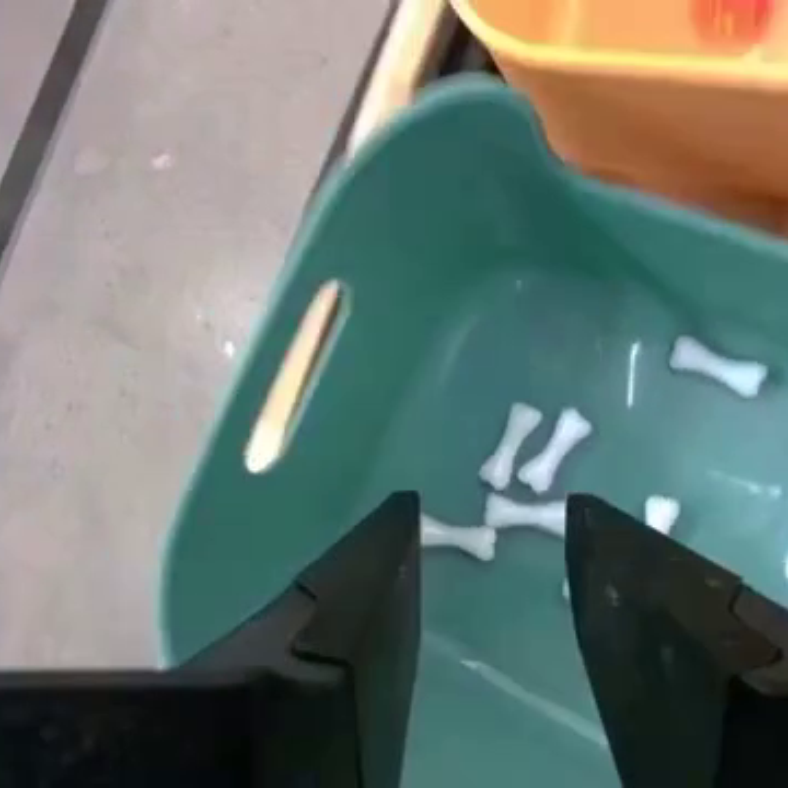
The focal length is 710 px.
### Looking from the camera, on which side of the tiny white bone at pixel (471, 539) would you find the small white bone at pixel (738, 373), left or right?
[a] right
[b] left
a

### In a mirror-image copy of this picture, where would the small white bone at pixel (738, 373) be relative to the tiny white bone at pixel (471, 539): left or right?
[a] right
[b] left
b

